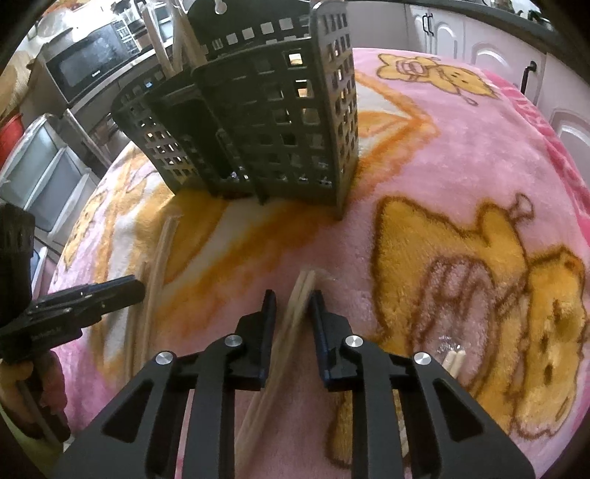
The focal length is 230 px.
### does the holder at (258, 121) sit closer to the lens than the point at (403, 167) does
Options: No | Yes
Yes

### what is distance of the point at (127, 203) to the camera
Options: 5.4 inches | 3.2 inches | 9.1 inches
9.1 inches

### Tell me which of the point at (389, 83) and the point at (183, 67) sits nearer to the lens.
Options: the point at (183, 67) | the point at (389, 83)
the point at (183, 67)

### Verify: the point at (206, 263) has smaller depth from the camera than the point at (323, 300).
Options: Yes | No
No

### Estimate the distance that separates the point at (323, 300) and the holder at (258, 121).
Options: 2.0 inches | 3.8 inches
3.8 inches

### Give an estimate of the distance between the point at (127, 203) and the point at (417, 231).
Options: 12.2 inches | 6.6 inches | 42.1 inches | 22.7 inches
12.2 inches

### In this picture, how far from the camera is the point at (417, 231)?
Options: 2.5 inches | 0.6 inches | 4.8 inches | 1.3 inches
4.8 inches

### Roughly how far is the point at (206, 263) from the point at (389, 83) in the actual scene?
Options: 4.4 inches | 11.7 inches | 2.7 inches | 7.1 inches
11.7 inches

